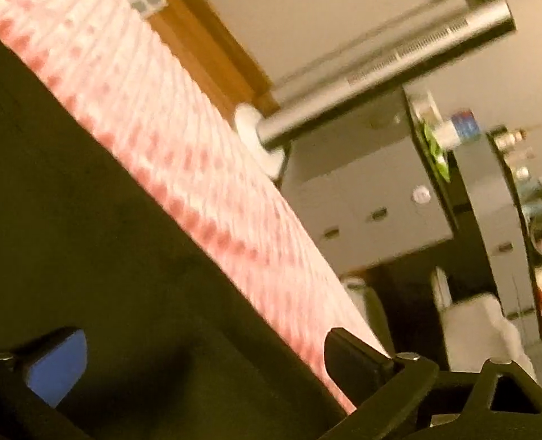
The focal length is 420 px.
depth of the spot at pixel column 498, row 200 I'd estimate 130 centimetres.
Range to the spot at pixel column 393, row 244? 145 centimetres or so.
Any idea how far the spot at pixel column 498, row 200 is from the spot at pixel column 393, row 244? Somewhere around 41 centimetres.
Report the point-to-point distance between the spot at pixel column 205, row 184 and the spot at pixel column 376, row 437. About 19 centimetres, straight-line.
